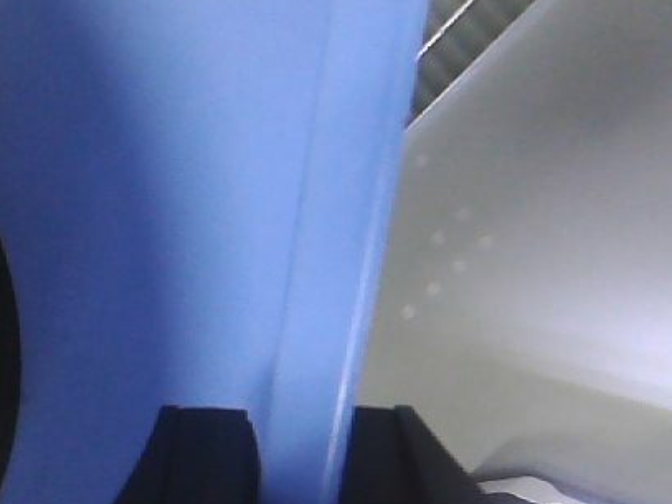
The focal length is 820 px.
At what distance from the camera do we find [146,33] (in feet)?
0.527

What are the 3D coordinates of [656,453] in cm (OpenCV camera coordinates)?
(37.4, 23.7, 99.0)

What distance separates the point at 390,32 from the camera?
0.119 meters

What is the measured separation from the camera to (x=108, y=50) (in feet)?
0.545

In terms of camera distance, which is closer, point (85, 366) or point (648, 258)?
point (85, 366)

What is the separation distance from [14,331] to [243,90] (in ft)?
0.272

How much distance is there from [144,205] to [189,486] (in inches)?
3.38

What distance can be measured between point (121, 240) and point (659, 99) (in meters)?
0.953

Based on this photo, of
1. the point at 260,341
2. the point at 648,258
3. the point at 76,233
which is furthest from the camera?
the point at 648,258

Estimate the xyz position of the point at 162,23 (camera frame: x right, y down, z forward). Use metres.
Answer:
(-0.034, -0.045, 0.158)

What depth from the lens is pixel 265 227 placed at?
0.146 meters

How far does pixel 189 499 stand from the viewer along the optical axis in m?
0.089

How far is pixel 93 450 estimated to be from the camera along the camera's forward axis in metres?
0.173

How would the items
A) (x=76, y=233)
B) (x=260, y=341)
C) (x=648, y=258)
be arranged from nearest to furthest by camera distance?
(x=260, y=341)
(x=76, y=233)
(x=648, y=258)

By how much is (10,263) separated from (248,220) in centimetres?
7.2

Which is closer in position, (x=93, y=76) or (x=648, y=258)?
(x=93, y=76)

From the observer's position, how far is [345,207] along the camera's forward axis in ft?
0.385

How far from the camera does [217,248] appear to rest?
0.154 m

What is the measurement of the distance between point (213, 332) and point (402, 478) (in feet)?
0.221

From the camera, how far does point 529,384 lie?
3.446ft

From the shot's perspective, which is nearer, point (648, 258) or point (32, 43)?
point (32, 43)

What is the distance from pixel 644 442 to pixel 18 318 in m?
0.935

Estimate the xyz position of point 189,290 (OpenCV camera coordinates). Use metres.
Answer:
(-0.029, 0.007, 0.159)
